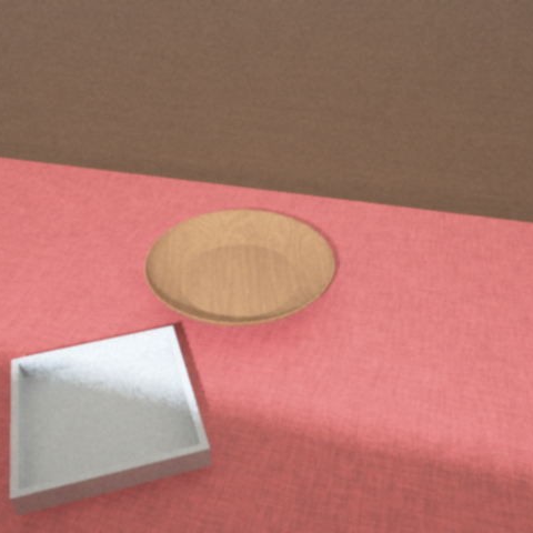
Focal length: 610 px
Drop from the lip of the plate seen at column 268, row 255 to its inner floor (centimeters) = 2.7
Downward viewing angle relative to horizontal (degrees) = 37
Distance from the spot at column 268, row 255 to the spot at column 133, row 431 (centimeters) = 29.3
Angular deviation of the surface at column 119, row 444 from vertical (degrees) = 90
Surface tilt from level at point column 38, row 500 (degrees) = 90
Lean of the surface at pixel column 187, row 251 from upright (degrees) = 65
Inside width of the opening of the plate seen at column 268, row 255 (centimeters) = 21.4
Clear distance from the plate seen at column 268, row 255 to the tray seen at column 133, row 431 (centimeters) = 1.6
